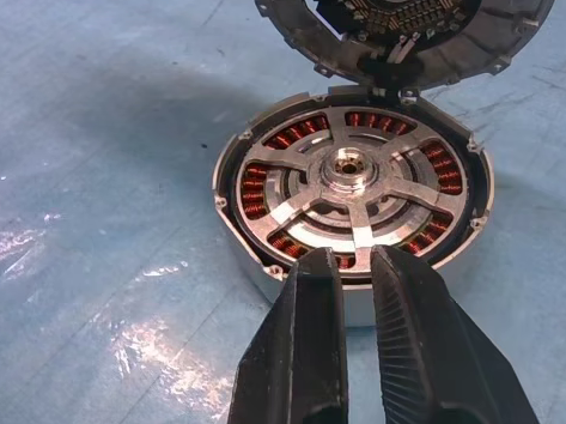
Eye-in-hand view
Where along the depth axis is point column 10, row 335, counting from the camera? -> 0.177 m
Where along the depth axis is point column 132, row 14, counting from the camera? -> 0.314 m
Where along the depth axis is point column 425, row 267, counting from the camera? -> 0.086 m
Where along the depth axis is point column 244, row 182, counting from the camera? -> 0.168 m
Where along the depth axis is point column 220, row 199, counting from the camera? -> 0.162 m
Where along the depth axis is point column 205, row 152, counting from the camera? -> 0.225 m
